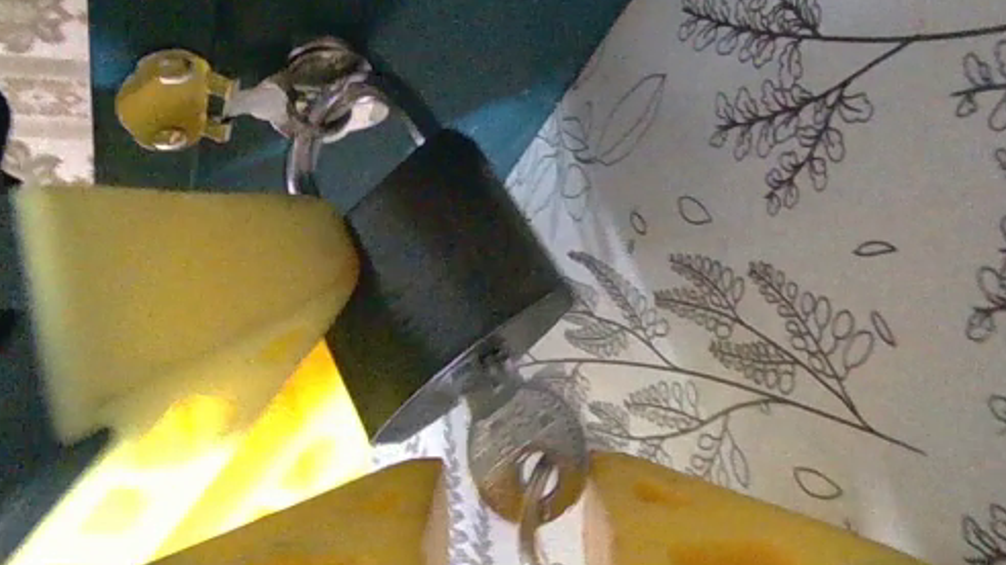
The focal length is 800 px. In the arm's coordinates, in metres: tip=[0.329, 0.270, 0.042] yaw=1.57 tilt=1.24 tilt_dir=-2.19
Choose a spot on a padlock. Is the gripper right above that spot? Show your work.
Padlock: pixel (442, 287)
Spot straight below the gripper: (550, 494)
Error right in the picture ≈ -0.004 m
Error up in the picture ≈ 0.024 m
Picture right, in the arm's axes = (cos(yaw), sin(yaw)) = (cos(1.57), sin(1.57)) = (0.001, 1.000)
Picture up, in the arm's axes = (-sin(yaw), cos(yaw)) = (-1.000, 0.001)
Move = error right × picture right + error up × picture up = -0.004 × (0.001, 1.000) + 0.024 × (-1.000, 0.001) = (-0.024, -0.004) m
Goal = tip + move = (0.329, 0.270) + (-0.024, -0.004) = (0.305, 0.266) m
Length of the move = √((-0.024)² + (-0.004)²) = 0.024 m
Lined up (within 0.02 m)? 0.024 ≥ 0.02, so no
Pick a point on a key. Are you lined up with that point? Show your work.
Key: pixel (524, 447)
Spot straight below the gripper: (550, 494)
Error right in the picture ≈ -0.004 m
Error up in the picture ≈ 0.005 m
Picture right, in the arm's axes = (cos(yaw), sin(yaw)) = (cos(1.57), sin(1.57)) = (0.001, 1.000)
Picture up, in the arm's axes = (-sin(yaw), cos(yaw)) = (-1.000, 0.001)
Move = error right × picture right + error up × picture up = -0.004 × (0.001, 1.000) + 0.005 × (-1.000, 0.001) = (-0.005, -0.004) m
Goal = tip + move = (0.329, 0.270) + (-0.005, -0.004) = (0.324, 0.266) m
Length of the move = √((-0.005)² + (-0.004)²) = 0.006 m
Lined up (within 0.02 m)? 0.006 < 0.02, so yes
